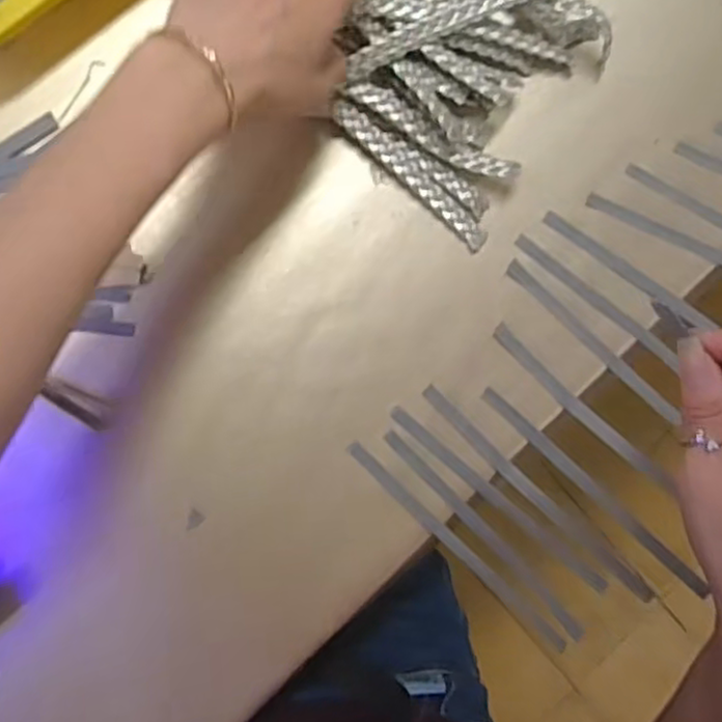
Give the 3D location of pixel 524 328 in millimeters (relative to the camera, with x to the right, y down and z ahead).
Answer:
(96, -19, 434)

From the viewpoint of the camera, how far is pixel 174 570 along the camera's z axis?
15.88 inches

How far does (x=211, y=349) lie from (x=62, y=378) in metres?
0.079

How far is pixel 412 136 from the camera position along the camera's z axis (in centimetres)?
41.8

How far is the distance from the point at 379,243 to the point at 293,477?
0.465 feet

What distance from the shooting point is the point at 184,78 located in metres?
0.295

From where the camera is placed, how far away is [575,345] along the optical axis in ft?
1.436

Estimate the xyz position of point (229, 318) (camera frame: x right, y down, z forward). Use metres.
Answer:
(-0.074, -0.024, 0.412)

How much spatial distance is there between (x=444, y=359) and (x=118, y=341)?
0.599 feet

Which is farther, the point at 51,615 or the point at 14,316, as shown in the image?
the point at 51,615

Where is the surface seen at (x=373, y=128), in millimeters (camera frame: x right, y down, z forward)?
(7, -132, 417)

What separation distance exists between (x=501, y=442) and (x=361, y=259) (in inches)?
5.27

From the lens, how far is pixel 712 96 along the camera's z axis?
0.449m

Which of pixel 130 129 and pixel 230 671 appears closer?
pixel 130 129

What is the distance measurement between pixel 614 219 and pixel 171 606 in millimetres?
340

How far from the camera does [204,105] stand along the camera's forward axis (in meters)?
0.300

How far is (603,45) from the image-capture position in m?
0.431

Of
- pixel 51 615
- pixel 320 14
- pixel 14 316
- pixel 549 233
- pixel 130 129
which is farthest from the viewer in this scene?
pixel 549 233

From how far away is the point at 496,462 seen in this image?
0.428 metres

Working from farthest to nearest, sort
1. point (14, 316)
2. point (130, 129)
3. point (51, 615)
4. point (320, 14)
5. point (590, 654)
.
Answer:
1. point (590, 654)
2. point (51, 615)
3. point (320, 14)
4. point (130, 129)
5. point (14, 316)

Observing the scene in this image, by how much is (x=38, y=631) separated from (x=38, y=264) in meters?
0.225

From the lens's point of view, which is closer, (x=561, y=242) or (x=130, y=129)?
(x=130, y=129)

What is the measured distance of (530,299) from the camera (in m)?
0.434
